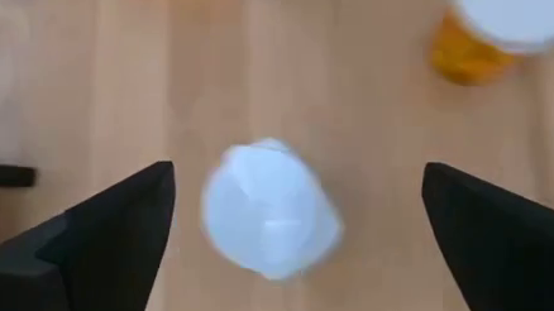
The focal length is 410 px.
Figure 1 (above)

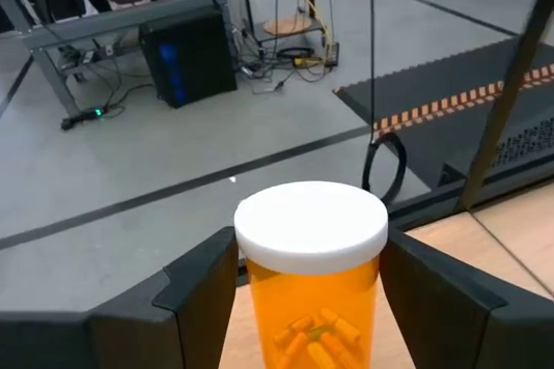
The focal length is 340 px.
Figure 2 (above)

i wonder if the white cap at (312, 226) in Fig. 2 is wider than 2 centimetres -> Yes
